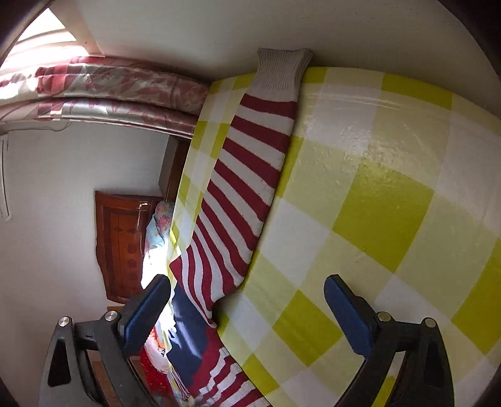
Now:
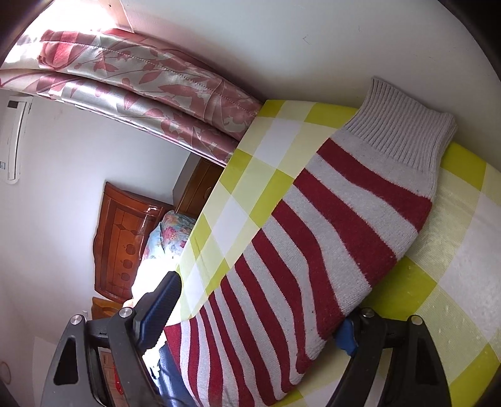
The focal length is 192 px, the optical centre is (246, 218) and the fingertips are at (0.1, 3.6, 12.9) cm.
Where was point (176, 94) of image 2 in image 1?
[148, 94]
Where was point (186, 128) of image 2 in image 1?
[159, 116]
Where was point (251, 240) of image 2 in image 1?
[214, 168]
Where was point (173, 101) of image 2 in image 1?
[146, 99]
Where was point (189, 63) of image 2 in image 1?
[152, 71]
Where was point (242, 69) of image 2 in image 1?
[189, 66]
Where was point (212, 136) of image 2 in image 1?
[179, 116]
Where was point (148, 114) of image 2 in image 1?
[130, 112]
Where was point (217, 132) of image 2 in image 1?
[181, 113]
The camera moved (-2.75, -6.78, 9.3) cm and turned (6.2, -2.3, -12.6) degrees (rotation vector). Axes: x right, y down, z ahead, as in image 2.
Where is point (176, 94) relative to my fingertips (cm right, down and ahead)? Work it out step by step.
Match in image 1: (148, 94)
Lens distortion: too large to triangulate
Depth ≈ 19.1 cm
Right of the camera ≈ -8.7 cm
Down from the camera ≈ -15.3 cm
Offset = (right, down, depth) − fingertips = (-8.7, -15.3, 19.1) − (0.1, 3.6, 12.9) = (-8.8, -18.9, 6.2) cm
Between the fingers? no
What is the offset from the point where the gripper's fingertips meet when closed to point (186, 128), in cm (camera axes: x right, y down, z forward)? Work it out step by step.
Match in image 1: (159, 116)
Lens distortion: too large to triangulate
Depth ≈ 23.6 cm
Right of the camera ≈ -8.3 cm
Down from the camera ≈ -12.4 cm
Offset = (right, down, depth) − fingertips = (-8.3, -12.4, 23.6) − (0.1, 3.6, 12.9) = (-8.4, -16.0, 10.7) cm
Between the fingers? no
